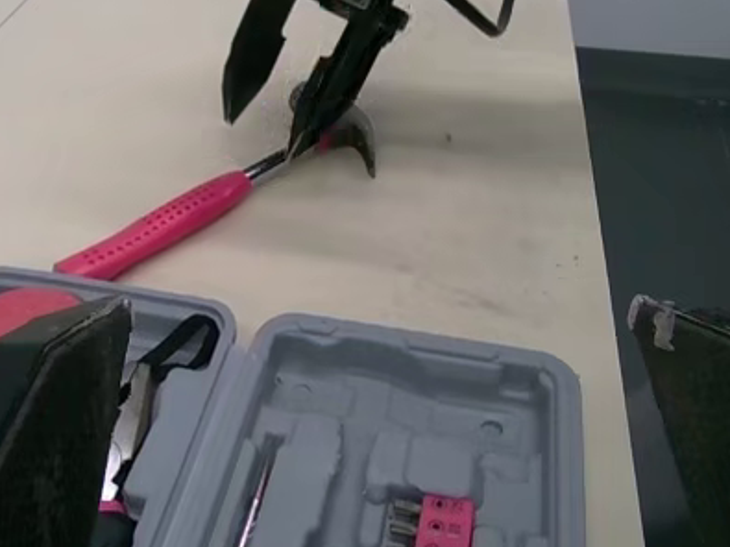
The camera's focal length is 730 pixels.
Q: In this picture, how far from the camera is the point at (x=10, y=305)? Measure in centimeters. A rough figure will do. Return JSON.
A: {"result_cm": 28}
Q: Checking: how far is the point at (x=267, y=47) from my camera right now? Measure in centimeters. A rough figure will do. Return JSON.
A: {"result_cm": 34}
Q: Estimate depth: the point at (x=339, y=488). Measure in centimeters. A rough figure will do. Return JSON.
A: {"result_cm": 24}
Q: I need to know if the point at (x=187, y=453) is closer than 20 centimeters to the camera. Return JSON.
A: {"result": false}
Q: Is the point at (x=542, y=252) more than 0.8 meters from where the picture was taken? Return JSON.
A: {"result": false}
